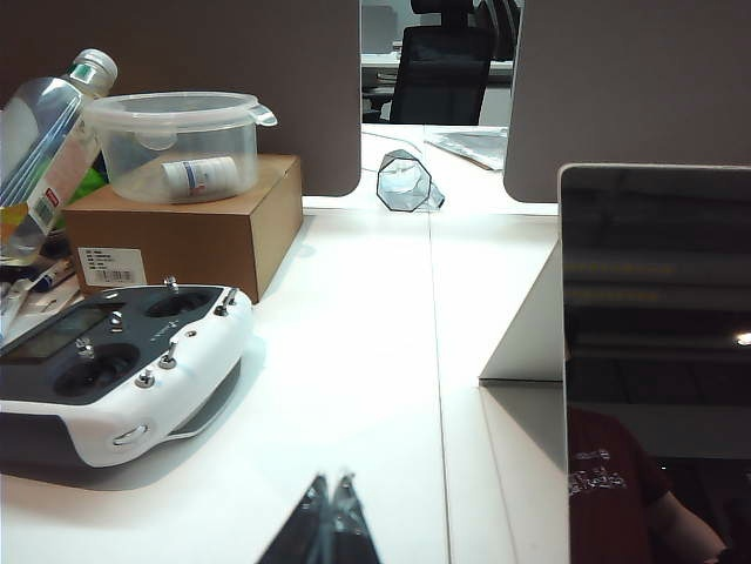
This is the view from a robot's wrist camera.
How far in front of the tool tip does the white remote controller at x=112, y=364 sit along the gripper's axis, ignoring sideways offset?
Roughly 20.5cm.
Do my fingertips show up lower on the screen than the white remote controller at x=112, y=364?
Yes.
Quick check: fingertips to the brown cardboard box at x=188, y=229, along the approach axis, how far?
38.4cm from the fingertips.
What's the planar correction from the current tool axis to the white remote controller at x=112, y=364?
The gripper should go 16.5cm left and 13.0cm down.
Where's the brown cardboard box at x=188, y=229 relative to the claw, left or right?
I'm going with left.
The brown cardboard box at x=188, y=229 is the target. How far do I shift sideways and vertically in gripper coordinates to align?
Shift 17.4cm left and 11.4cm down.
